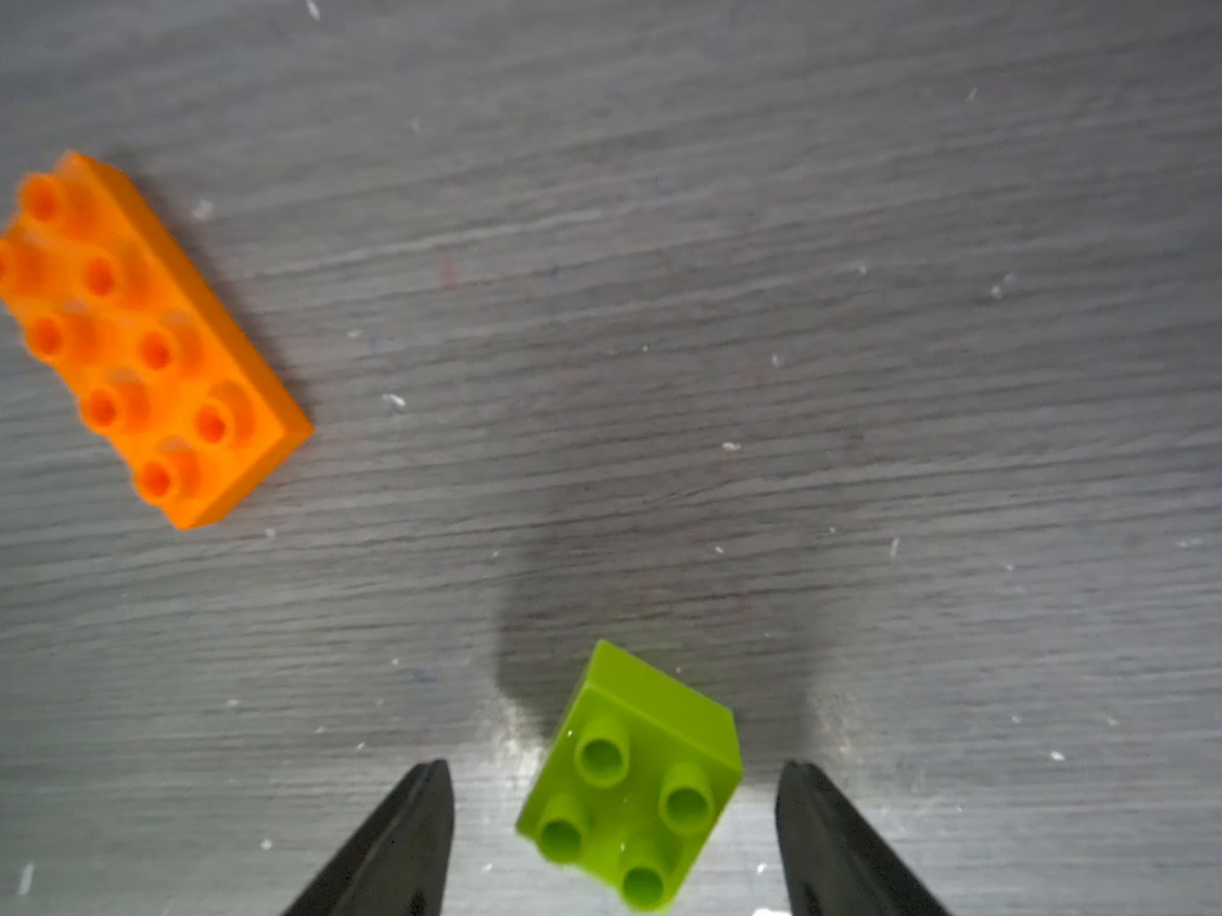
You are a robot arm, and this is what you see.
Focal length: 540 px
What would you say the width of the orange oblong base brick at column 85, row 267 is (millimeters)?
My estimate is 33 mm.
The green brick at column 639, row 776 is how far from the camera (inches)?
It's about 3.6 in away.
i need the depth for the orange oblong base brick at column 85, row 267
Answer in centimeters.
I'd say 9.7 cm.
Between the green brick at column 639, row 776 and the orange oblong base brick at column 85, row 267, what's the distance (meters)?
Close to 0.130 m.
